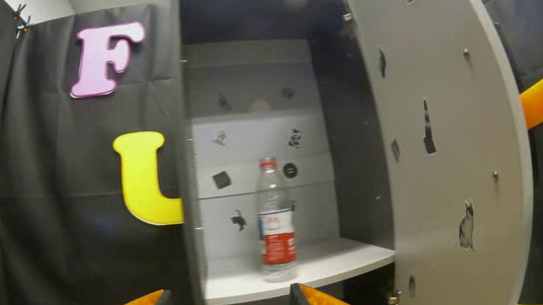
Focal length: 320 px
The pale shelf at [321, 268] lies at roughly 53 centimeters from the camera.
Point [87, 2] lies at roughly 247 centimeters from the camera.
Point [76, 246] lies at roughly 80 centimeters from the camera.
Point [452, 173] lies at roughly 37 centimeters from the camera.
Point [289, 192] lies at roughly 77 centimeters from the camera.
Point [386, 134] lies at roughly 54 centimeters from the camera.
